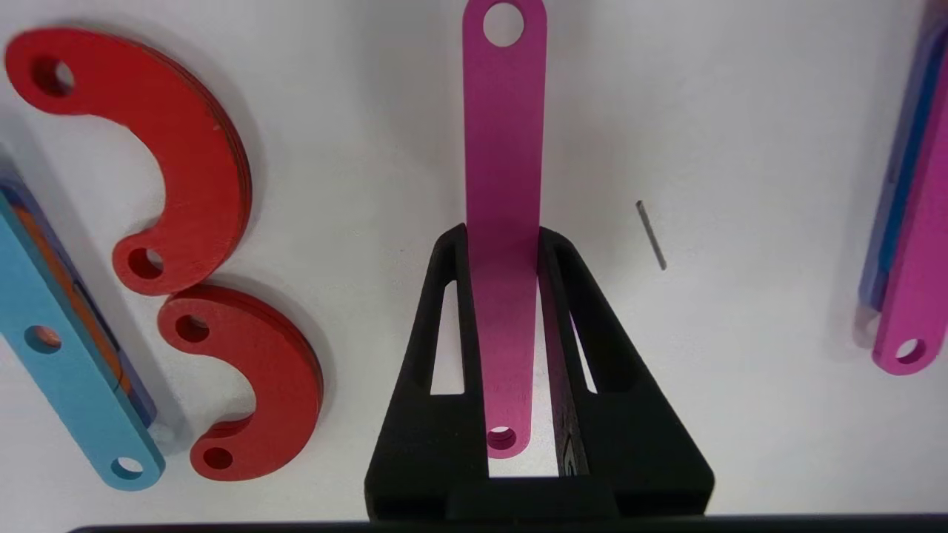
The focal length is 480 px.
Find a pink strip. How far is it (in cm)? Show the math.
Pixel: (504, 184)
Edges: (466, 229), (540, 229)
Size in the image = 540 - 466 = 74 px
Real size ≈ 1.8 cm
Distance = focal length × real size / size in the image = 480 × 1.8 / 74 = 11.7 cm
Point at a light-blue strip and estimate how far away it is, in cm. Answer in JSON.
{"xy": [67, 348], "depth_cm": 13.8}
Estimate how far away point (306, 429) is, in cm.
15.8
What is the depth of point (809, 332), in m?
0.163
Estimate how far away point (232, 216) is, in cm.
13.1
